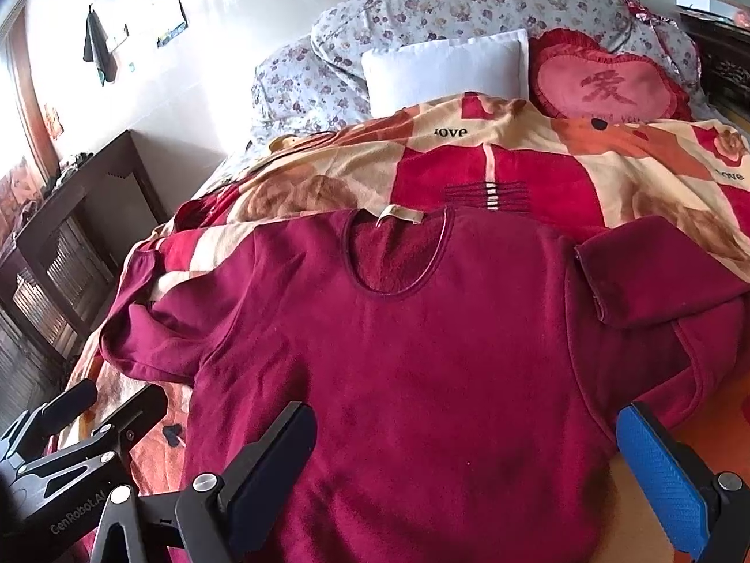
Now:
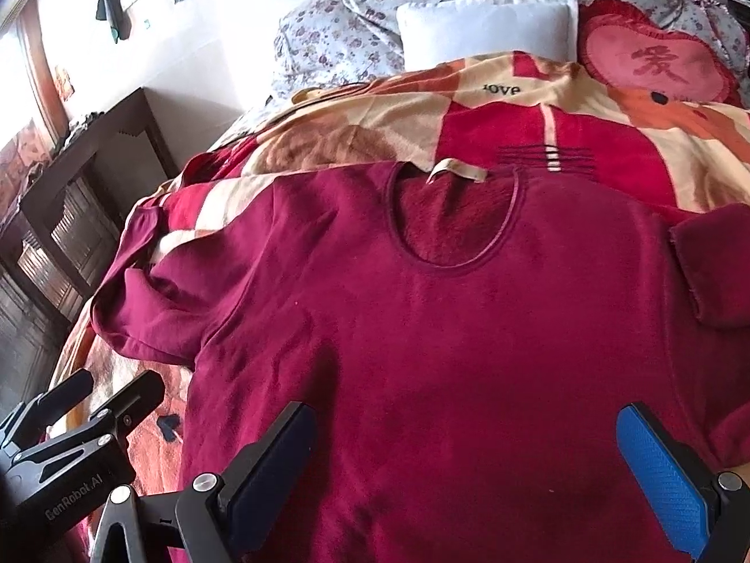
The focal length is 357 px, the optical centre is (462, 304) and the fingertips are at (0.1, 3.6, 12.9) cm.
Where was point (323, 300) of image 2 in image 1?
[297, 325]
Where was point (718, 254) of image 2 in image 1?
[624, 265]
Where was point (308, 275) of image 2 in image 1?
[285, 306]
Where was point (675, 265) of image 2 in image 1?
[581, 277]
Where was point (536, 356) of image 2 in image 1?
[460, 361]
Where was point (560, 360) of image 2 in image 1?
[479, 363]
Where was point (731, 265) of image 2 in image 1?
[640, 273]
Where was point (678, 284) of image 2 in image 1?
[583, 293]
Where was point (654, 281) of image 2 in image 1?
[557, 293]
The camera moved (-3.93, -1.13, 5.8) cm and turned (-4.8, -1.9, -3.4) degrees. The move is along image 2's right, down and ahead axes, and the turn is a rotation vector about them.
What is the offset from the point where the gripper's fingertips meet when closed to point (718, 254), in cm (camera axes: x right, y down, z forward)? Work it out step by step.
Same point in image 1: (624, 265)
Lens distortion: too large to triangulate
Depth ≈ 21.4 cm
Right of the camera ≈ 19.1 cm
Down from the camera ≈ -3.7 cm
Offset = (right, down, depth) - fingertips = (19.1, -3.7, 21.4) - (0.1, 3.6, 12.9) = (19.0, -7.3, 8.5) cm
Between the fingers? no
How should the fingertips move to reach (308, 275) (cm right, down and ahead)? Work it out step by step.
Same point in image 1: (285, 306)
Lens distortion: too large to triangulate
Depth ≈ 25.7 cm
Right of the camera ≈ -11.9 cm
Down from the camera ≈ -2.2 cm
Offset = (right, down, depth) - fingertips = (-11.9, -2.2, 25.7) - (0.1, 3.6, 12.9) = (-12.0, -5.8, 12.8) cm
Between the fingers? no
